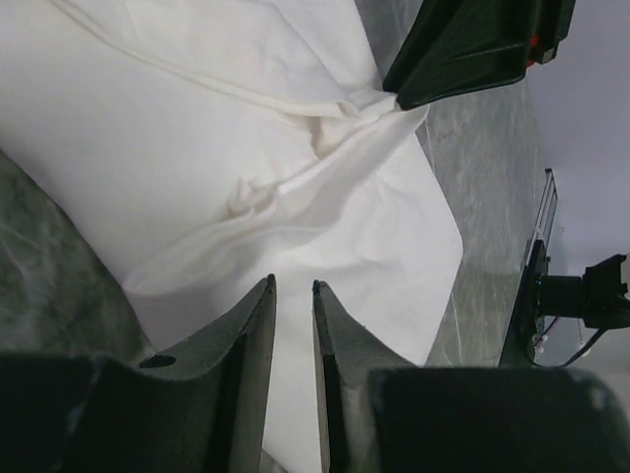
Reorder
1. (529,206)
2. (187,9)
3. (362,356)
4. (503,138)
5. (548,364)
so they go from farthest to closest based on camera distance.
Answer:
(548,364) → (529,206) → (503,138) → (187,9) → (362,356)

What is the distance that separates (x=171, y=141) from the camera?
0.171 m

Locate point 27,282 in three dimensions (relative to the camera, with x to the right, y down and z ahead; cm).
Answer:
(-9.5, 1.5, 13.1)

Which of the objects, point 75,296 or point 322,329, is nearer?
point 322,329

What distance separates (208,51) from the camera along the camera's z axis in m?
0.177

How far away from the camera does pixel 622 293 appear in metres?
0.518

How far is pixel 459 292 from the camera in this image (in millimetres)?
417

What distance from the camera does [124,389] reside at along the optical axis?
3.6 centimetres

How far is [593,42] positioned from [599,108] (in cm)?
11.0

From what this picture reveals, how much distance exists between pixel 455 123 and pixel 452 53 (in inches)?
7.47

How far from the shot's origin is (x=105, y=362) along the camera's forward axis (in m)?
0.034

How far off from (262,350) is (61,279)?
8.5 cm

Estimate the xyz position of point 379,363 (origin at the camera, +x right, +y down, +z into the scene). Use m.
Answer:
(0.012, 0.024, 0.077)

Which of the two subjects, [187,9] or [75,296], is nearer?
[75,296]

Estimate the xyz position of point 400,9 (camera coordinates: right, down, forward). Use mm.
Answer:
(71, -188, 335)

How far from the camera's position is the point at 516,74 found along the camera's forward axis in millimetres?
253

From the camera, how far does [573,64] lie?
2.127 feet

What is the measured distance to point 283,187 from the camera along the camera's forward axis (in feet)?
0.663

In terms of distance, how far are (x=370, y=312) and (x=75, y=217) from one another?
0.187m

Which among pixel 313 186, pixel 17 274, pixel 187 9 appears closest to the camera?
pixel 17 274

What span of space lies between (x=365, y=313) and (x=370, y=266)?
31 mm

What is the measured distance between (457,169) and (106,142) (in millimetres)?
354

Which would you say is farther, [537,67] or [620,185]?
[620,185]
